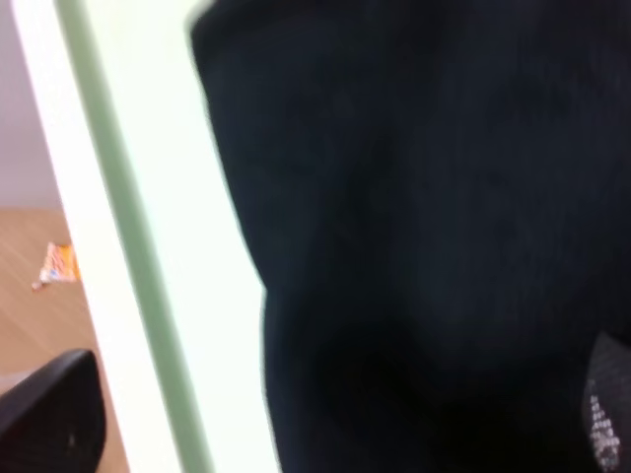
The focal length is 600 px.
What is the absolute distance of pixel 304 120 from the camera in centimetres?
19.3

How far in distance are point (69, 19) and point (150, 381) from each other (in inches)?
6.02

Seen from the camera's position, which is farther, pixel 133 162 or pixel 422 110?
pixel 133 162

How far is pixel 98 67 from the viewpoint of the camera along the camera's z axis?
0.246 m

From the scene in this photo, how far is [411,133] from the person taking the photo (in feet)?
0.595

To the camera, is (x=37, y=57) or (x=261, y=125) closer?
(x=261, y=125)

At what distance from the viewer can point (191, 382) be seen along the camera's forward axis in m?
0.226

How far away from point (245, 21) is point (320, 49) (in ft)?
0.102

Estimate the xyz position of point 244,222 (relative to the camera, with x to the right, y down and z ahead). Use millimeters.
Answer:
(-24, -4, 204)

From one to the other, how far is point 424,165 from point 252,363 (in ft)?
0.305

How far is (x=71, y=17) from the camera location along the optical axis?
25.2 cm

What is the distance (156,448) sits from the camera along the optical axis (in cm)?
23.4

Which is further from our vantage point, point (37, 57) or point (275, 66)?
point (37, 57)

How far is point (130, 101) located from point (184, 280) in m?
0.075

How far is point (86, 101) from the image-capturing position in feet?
0.811

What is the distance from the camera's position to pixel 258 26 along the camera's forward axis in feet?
0.656

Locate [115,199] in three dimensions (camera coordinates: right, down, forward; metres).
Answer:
(-0.080, -0.014, 0.241)

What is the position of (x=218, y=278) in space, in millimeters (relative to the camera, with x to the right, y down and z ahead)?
(-35, 17, 221)

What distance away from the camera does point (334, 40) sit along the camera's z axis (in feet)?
0.617

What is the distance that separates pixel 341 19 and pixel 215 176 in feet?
0.238

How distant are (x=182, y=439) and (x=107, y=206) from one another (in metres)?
0.096
